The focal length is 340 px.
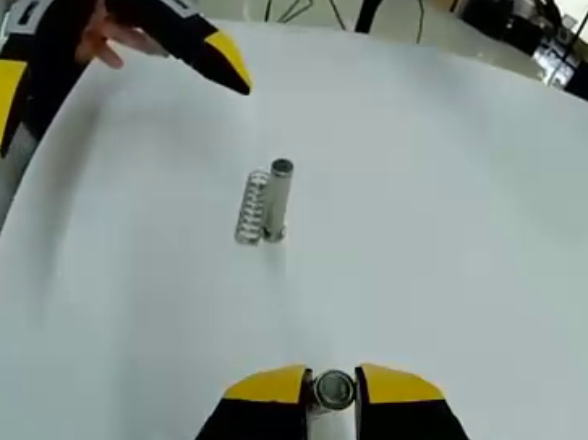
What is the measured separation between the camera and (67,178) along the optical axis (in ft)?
0.723

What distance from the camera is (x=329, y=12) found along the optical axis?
256.4 cm

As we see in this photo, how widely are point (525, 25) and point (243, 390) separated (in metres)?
5.233

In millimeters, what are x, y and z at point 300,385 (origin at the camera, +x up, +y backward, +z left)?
(-50, -95, -1)

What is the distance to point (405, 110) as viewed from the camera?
34.7 centimetres

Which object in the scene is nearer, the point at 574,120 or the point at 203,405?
the point at 203,405

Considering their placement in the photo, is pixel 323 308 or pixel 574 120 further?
pixel 574 120

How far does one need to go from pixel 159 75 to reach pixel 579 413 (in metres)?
0.485

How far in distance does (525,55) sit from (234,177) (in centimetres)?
524.9

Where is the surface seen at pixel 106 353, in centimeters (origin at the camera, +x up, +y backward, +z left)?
(-7.0, -15.3, 10.1)

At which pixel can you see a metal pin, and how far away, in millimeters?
(332,393), 112 millimeters

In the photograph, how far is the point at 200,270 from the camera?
19.4 centimetres

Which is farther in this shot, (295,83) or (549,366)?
(295,83)

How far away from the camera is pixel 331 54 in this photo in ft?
1.345

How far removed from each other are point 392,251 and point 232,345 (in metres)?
0.121

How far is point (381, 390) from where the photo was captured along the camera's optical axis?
86 millimetres

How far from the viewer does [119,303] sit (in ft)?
0.565

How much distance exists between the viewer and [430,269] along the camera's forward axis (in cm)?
21.8
